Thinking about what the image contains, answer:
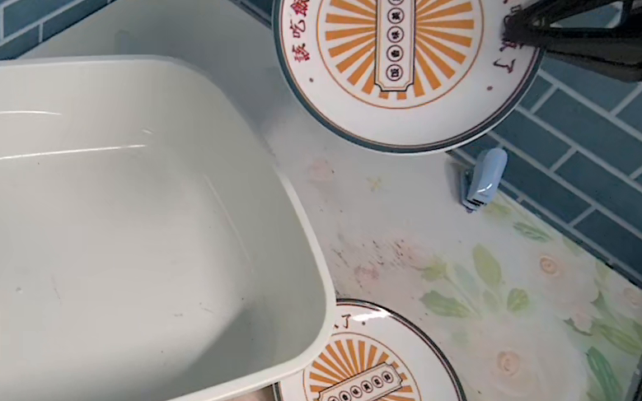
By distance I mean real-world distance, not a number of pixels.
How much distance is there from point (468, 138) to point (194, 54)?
15.79 inches

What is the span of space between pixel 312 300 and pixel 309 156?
0.868 ft

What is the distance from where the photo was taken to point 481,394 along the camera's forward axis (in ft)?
1.928

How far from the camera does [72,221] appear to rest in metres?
0.491

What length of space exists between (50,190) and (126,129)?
0.334 feet

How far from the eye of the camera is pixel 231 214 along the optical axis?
0.553 meters

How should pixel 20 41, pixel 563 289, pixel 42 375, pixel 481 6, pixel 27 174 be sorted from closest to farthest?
pixel 42 375 < pixel 481 6 < pixel 27 174 < pixel 20 41 < pixel 563 289

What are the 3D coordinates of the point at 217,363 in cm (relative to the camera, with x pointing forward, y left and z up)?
(47.4, 8.5, -13.0)

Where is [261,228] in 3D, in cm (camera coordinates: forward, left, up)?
(52.6, 5.4, -2.4)

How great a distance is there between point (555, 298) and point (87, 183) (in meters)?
0.513

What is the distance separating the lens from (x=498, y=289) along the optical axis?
0.688 metres

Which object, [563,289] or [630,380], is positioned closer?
[630,380]

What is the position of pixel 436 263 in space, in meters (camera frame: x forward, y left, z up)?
(0.674, -0.114, -0.069)

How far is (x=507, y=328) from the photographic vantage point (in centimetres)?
65.6

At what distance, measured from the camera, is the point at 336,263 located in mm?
614

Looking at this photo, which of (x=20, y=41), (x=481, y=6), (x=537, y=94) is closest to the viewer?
(x=481, y=6)

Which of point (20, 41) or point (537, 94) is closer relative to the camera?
point (20, 41)

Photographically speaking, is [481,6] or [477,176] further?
[477,176]

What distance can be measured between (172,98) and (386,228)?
269 mm

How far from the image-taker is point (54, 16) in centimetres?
66.7

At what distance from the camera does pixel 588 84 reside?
784 mm

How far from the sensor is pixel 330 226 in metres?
0.645

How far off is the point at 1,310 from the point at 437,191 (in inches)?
20.42
